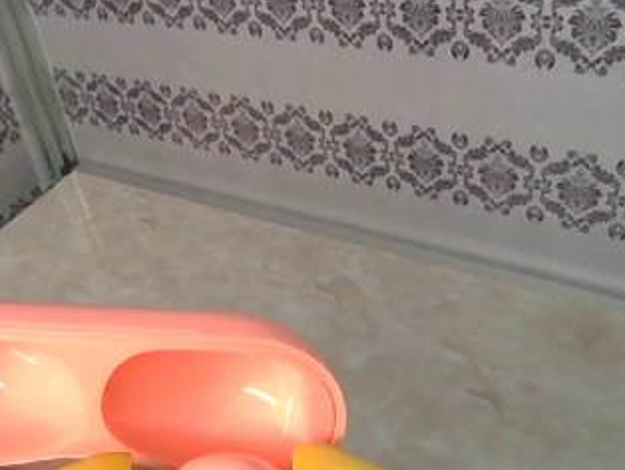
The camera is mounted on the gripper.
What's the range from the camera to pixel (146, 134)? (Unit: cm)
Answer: 82.0 cm
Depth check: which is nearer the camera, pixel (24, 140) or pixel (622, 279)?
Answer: pixel (622, 279)
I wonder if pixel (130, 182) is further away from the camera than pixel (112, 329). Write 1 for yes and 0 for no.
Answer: 1
